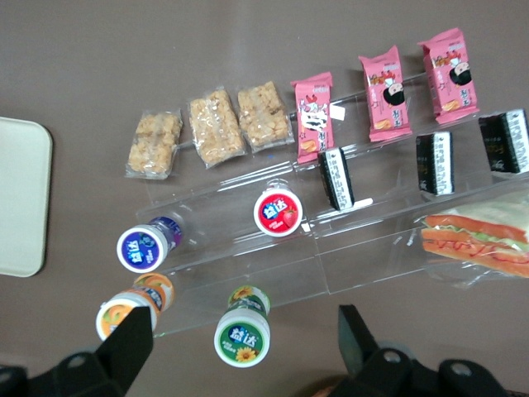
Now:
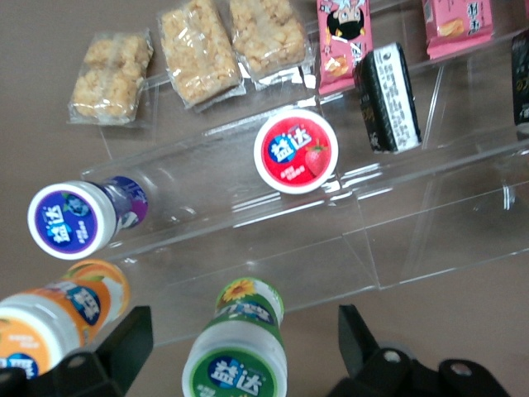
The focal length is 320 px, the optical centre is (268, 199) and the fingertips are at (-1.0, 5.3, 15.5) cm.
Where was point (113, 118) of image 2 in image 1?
[156, 174]
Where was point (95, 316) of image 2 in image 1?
[160, 306]
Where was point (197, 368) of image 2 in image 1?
[223, 332]
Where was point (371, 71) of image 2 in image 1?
[324, 163]
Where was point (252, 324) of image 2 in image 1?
[251, 310]
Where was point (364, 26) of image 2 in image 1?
[326, 122]
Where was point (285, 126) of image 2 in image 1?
[272, 199]
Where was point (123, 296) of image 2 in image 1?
[171, 295]
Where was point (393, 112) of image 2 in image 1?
[337, 188]
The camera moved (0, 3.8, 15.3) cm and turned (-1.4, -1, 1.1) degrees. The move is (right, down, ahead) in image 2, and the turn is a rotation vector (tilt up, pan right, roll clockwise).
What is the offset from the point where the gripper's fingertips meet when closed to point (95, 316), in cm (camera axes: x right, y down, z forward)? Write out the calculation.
In image 1: (160, 306)
Lens distortion: small
With the camera's turn undone = (160, 306) rotated by (1.4, 1, -1.1) degrees = (169, 299)
Parallax in x = 169 − 95 = 74 px
Pixels from centre = 169 − 268 = -99 px
Depth = (focal length × move right − pixels from centre × move ahead) / parallax = (320 × 0 − (-99) × 15.3) / 74 = (0 − (-1514.7)) / 74 = 1514.7 / 74 = 20.5 cm
Right of the camera ≈ -11.3 cm
Down from the camera ≈ 7.6 cm
From the fingertips = (right, down, depth) − fingertips = (-11.3, 7.6, 20.5) − (-1.0, 5.3, 15.5) = (-10.3, 2.3, 5.0) cm
Between the fingers? no
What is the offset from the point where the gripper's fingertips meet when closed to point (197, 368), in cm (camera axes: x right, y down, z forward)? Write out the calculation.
In image 1: (223, 332)
Lens distortion: small
With the camera's turn undone = (223, 332) rotated by (1.4, 1, -1.1) degrees = (232, 323)
Parallax in y = 323 − 368 = -45 px
Pixels from centre = 323 − 199 = 124 px
Depth = (focal length × move down − pixels from centre × move ahead) / parallax = (320 × 3.8 − 124 × 15.3) / (-45) = (1216 − 1897.2) / (-45) = -681.2 / (-45) = 15.1 cm
Right of the camera = (x − centre x) × depth / focal length = (197 − 268) × 15.1 / 320 = -3.4 cm
Down from the camera = (y − centre y) × depth / focal length = (368 − 199) × 15.1 / 320 = 8.0 cm
From the fingertips = (right, down, depth) − fingertips = (-3.4, 8.0, 15.1) − (-1.0, 5.3, 15.5) = (-2.4, 2.7, -0.4) cm
Between the fingers? no
